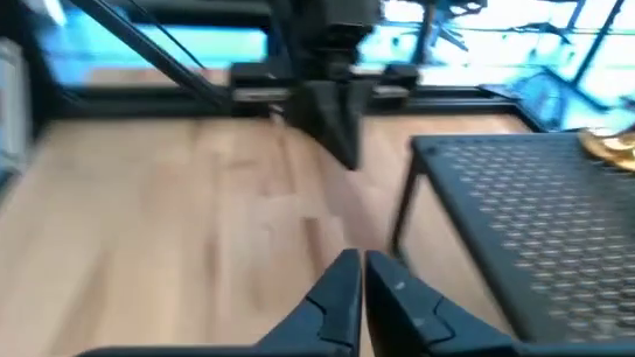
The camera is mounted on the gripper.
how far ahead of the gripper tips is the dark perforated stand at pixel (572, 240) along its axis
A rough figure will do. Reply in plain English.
0.12m forward.

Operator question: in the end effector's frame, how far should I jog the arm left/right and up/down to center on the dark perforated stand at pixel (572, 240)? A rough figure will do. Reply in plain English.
Move the gripper 0.14m to the right and 0.05m down.

